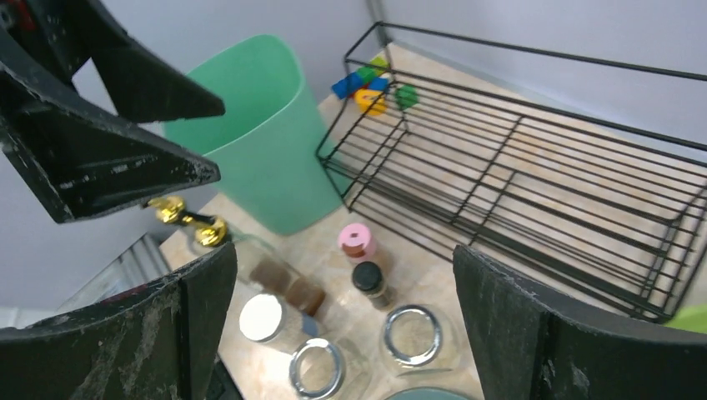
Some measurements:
Q1. If the gold pourer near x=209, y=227 gets towed away from the middle of the image, which side goes first, left or right?
A1. left

Q2. To approach the small jar near x=276, y=325 from its side facing toward the gripper, should you come in from the left or right, in the camera's view?
A2. right

Q3. Suppose the frame gets spun around a half turn. Would the shiny-lidded cylindrical jar near x=330, y=368 then be to the right or left of the gold pourer?
A3. left

